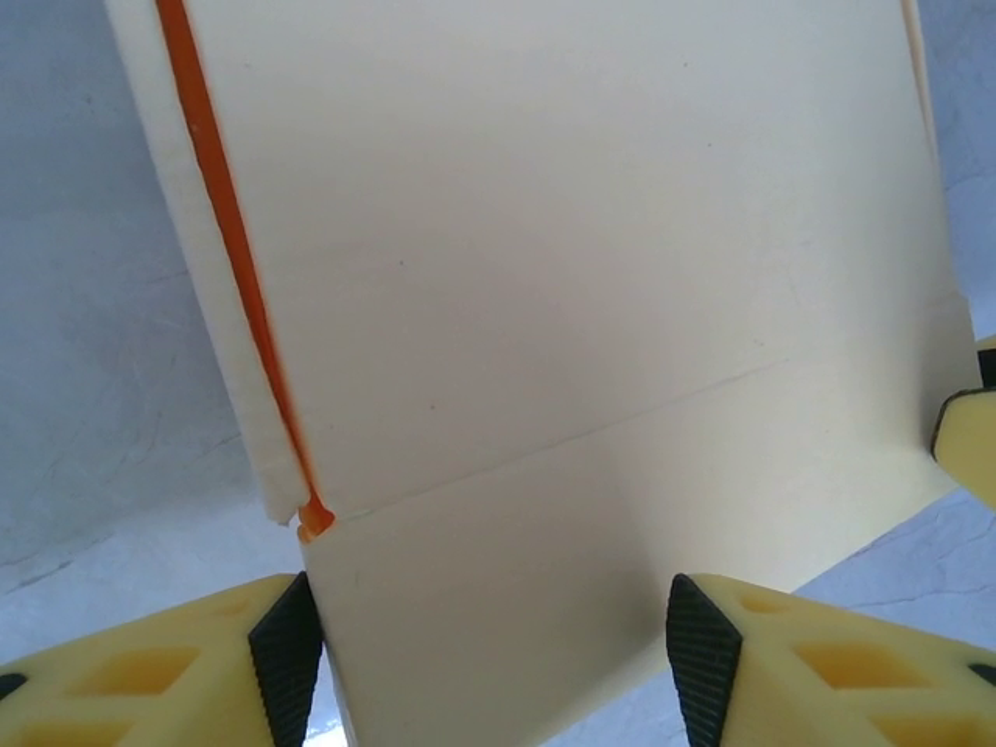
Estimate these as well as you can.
Q1. how far are the fingertips from the pale yellow card paper box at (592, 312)?
A. 7 inches B. 4 inches C. 2 inches D. 15 inches
A1. C

